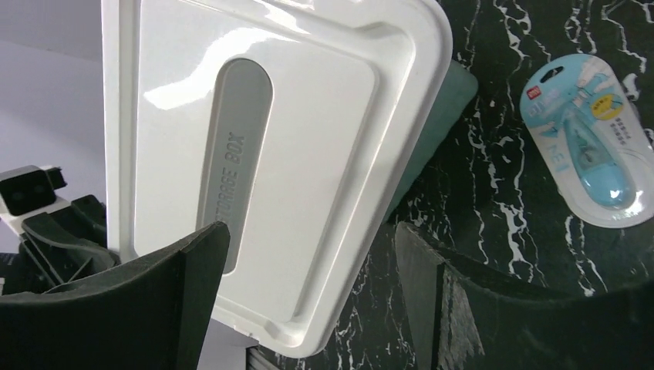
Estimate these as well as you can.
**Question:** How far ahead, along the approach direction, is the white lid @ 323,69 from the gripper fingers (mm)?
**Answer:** Estimated 90 millimetres.

